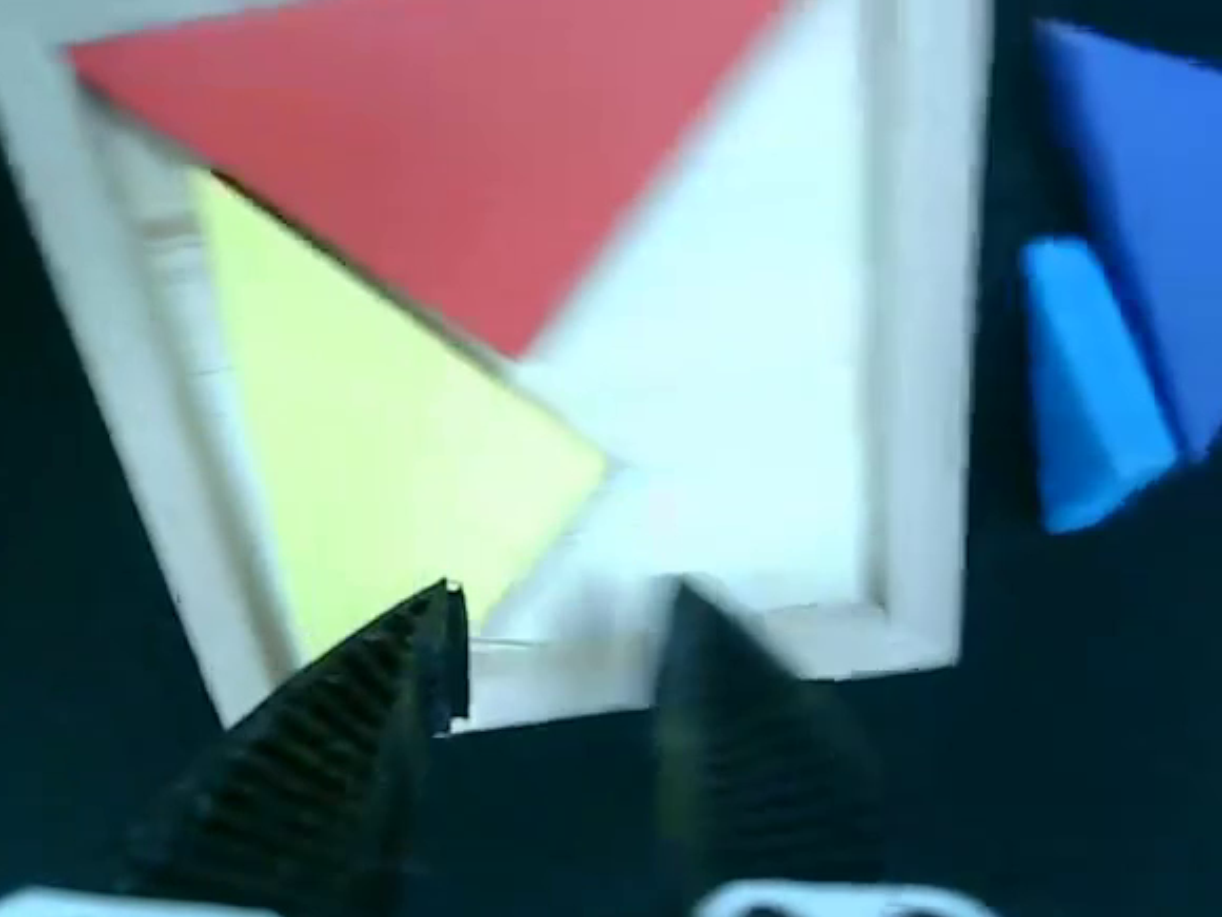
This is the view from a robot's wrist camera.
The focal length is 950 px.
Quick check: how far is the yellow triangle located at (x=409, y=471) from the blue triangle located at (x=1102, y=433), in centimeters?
10.4 centimeters.
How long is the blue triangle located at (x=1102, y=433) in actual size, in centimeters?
3.9 centimeters.
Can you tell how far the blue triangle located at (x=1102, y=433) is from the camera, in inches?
5.5 inches.
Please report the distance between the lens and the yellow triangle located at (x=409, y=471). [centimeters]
15.3 centimeters.
